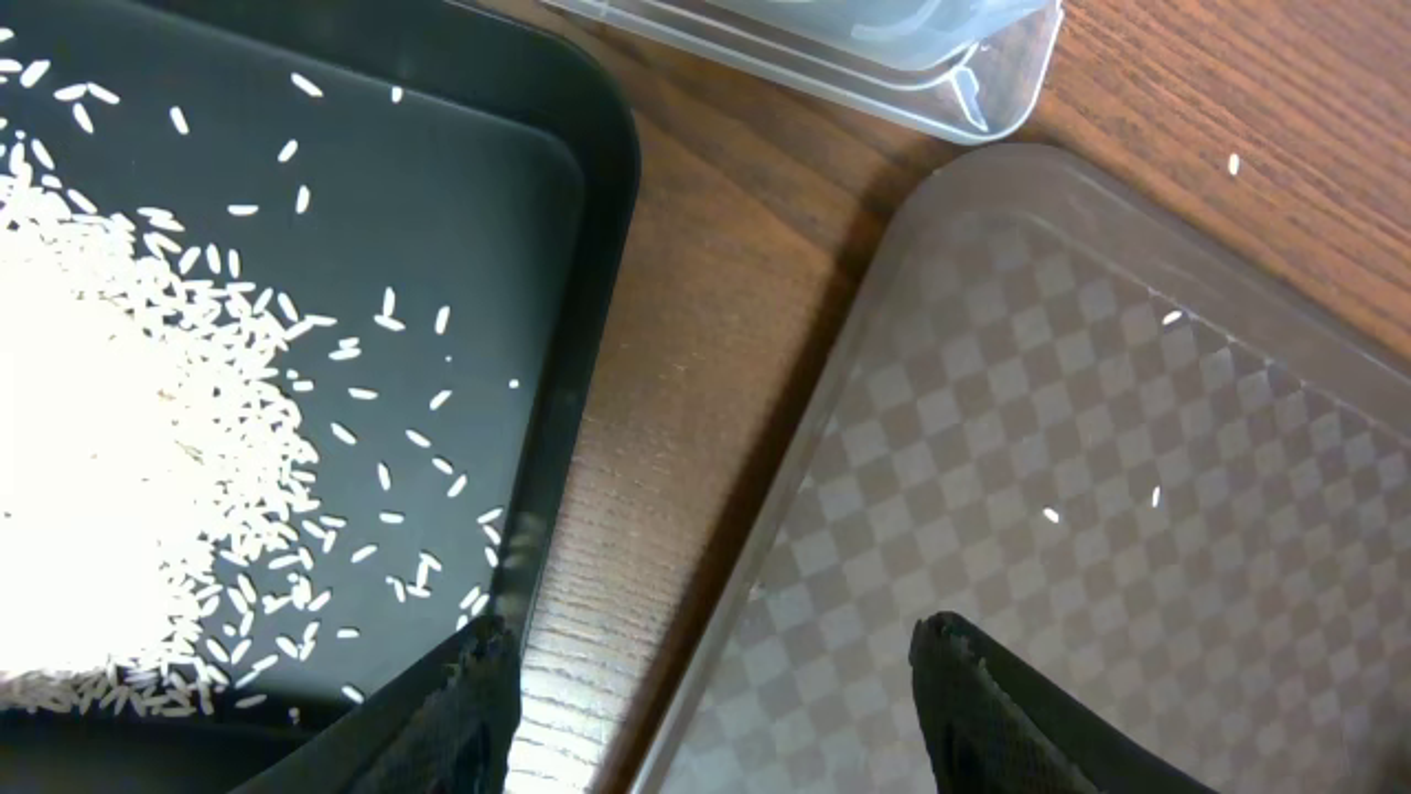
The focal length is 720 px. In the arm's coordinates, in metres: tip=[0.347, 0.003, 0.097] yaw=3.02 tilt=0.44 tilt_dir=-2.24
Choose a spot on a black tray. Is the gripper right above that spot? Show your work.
Black tray: pixel (472, 179)
Spot straight below the gripper: (616, 485)
Error right in the image: about -0.037 m
Error up in the image: about 0.080 m
Image right, in the arm's axes = (cos(yaw), sin(yaw)) = (cos(3.02), sin(3.02)) = (-0.993, 0.121)
Image up, in the arm's axes = (-sin(yaw), cos(yaw)) = (-0.121, -0.993)
Move = error right * image right + error up * image up = -0.037 * (-0.993, 0.121) + 0.080 * (-0.121, -0.993) = (0.027, -0.084) m
Target = tip + move = (0.347, 0.003) + (0.027, -0.084) = (0.374, -0.081) m
Length of the move = sqrt(0.027^2 + (-0.084)^2) = 0.088 m
Lined up (within 0.02 m)? 0.088 >= 0.02, so no
